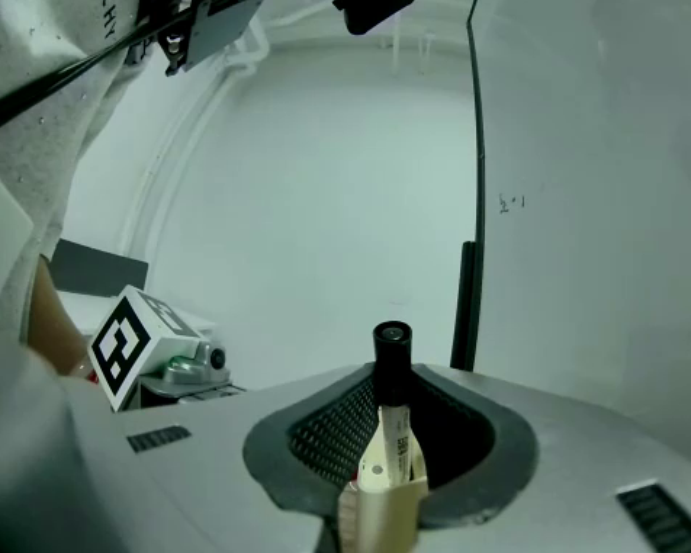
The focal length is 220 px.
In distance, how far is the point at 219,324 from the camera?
158.4cm

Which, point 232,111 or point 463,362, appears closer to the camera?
point 463,362

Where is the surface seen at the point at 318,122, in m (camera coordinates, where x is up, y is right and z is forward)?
(1.236, -0.266, 1.563)

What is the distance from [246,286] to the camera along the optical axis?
1.561 metres

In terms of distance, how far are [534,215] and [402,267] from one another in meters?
1.261

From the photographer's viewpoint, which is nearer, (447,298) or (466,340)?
(466,340)

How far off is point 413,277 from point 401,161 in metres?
0.846

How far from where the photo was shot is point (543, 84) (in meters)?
0.103

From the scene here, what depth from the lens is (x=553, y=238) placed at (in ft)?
0.368

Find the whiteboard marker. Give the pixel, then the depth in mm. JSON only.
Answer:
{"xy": [389, 351], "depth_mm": 96}

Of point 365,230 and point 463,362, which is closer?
point 463,362

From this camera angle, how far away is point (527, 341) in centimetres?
13.2

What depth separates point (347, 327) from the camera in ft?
4.663

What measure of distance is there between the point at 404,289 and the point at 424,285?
13.6 cm

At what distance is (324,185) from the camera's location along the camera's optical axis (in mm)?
1503

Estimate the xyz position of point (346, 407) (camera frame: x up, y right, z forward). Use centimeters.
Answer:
(-5.3, -0.1, 8.4)

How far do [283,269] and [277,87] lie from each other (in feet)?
5.716

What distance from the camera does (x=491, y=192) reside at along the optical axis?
20.6 cm
